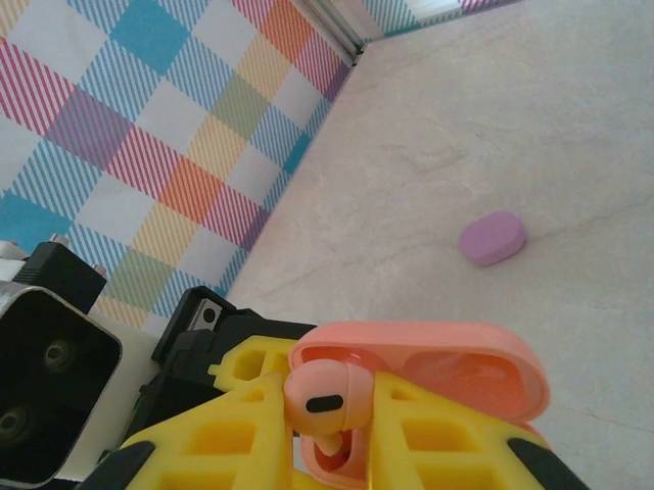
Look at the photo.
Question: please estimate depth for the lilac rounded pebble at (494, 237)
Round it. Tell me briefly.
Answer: The depth is 0.37 metres.

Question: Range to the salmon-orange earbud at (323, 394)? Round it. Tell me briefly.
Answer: The salmon-orange earbud at (323, 394) sits about 0.08 metres away.

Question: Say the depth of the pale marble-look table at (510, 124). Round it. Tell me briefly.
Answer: It's roughly 0.44 metres from the lens.

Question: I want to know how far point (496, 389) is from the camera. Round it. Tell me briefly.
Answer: It's roughly 0.09 metres from the lens.

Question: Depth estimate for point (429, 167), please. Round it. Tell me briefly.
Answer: 0.50 metres, roughly.

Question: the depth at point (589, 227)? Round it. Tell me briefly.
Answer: The depth is 0.34 metres.

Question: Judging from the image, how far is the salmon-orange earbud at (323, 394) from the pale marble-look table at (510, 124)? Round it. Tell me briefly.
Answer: I get 0.45 metres.

